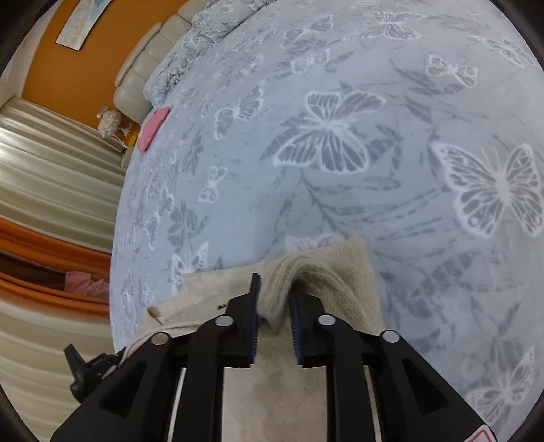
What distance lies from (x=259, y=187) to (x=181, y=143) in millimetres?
367

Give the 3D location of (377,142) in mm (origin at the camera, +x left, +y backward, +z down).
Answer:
(-95, -163, -79)

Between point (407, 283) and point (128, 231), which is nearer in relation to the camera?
point (407, 283)

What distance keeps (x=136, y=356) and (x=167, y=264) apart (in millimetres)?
325

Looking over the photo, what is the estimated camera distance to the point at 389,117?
6.28 inches

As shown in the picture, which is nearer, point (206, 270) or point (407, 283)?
point (407, 283)

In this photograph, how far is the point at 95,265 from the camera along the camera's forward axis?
1.132m

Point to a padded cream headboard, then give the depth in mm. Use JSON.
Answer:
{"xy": [142, 78], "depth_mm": 1070}

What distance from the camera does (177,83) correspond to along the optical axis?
3.130 feet

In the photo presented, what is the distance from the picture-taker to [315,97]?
0.743 feet

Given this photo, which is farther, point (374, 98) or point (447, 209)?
point (374, 98)

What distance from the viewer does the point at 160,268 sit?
0.358 m

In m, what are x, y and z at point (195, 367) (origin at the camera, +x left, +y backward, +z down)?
(0.024, -0.052, 0.043)

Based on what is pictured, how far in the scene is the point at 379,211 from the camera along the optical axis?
15.0 centimetres

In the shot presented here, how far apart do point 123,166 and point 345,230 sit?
2247 mm

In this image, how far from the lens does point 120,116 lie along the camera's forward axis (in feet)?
4.703

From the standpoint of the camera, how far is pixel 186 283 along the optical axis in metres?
0.259

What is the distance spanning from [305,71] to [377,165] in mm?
214

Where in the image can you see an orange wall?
(47, 71)
